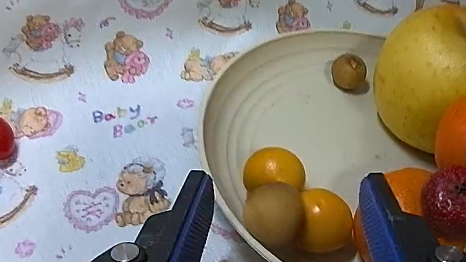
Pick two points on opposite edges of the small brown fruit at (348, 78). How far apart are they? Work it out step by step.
Physical span ≈ 2.7 cm
Edges: (347, 52), (350, 93)
Span in pixels = sqrt((350 - 347)^2 + (93 - 52)^2) = 41 px
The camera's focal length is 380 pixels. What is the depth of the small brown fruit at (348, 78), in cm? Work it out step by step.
Depth = focal length * physical span / span in pixels = 380 * 2.7 / 41 = 25.0 cm
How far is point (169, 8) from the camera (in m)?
0.239
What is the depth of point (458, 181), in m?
0.124
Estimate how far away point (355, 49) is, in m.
0.270
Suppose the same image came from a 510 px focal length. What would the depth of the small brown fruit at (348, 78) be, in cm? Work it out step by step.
Depth = focal length * physical span / span in pixels = 510 * 2.7 / 41 = 33.6 cm
